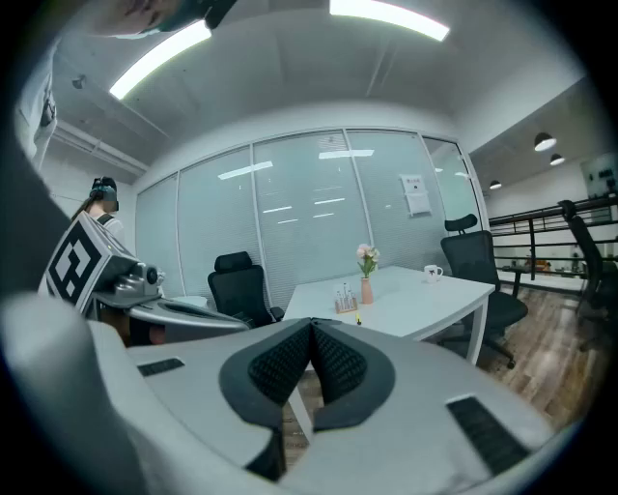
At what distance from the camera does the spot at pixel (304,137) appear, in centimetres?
148.6 centimetres

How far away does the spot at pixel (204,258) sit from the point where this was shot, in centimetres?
144.0 centimetres

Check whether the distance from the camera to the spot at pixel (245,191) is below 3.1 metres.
yes

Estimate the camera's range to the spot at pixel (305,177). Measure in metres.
1.461 metres

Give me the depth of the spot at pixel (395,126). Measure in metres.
1.471 metres

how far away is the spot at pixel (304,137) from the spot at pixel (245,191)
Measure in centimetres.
92.9 centimetres

